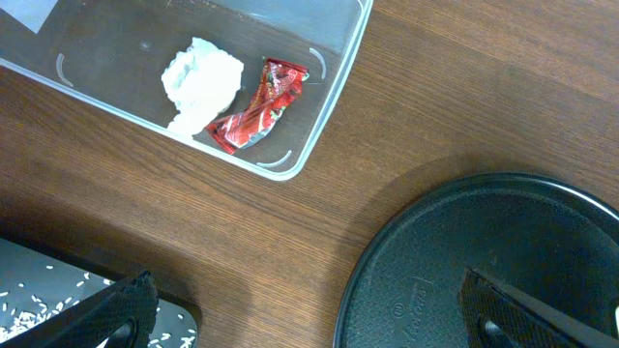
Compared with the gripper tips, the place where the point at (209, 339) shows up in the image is lower.
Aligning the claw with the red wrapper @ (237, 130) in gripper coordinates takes 0.07 m to the left and 0.02 m down.
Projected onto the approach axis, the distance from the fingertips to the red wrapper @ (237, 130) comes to 0.21 m.
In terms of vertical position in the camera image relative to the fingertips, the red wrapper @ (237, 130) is further up.
